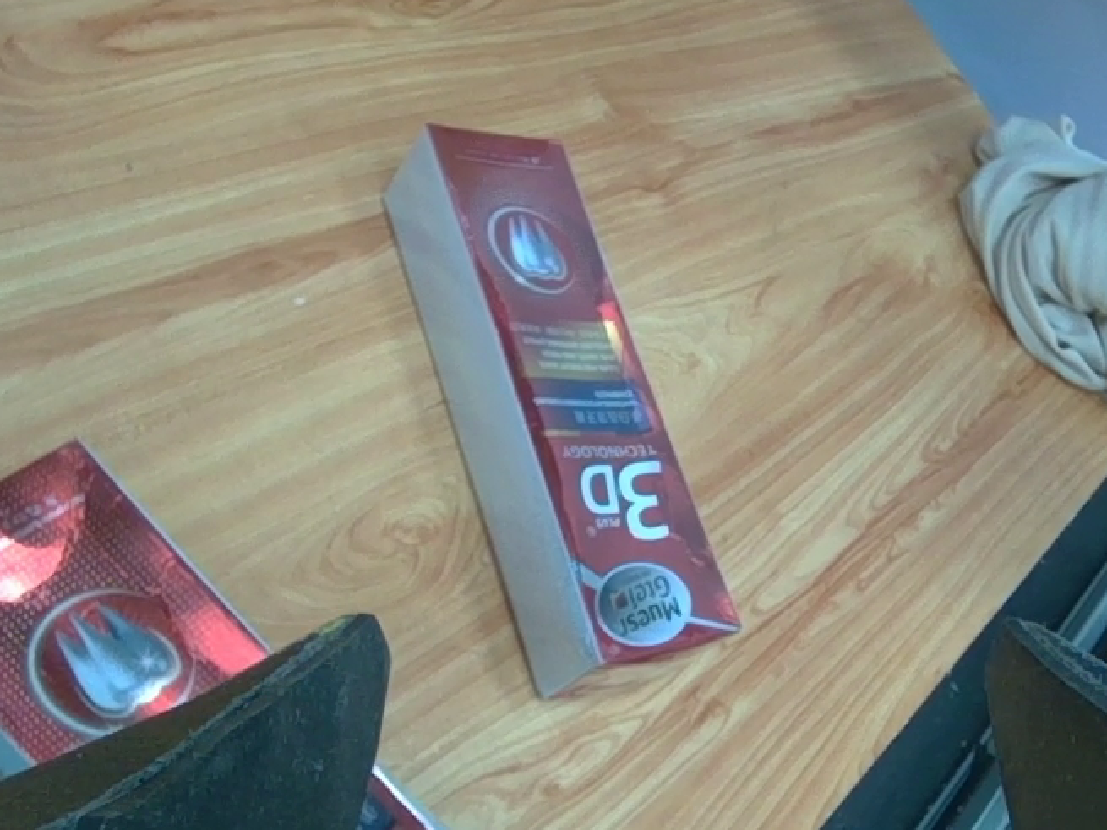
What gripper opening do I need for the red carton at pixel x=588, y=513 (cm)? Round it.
7 cm wide.
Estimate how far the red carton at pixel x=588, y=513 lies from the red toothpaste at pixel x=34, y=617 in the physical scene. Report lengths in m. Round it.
Roughly 0.15 m.
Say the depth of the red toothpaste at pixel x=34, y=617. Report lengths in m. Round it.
0.24 m.
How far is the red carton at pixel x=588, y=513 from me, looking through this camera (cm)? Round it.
Roughly 34 cm from the viewpoint.
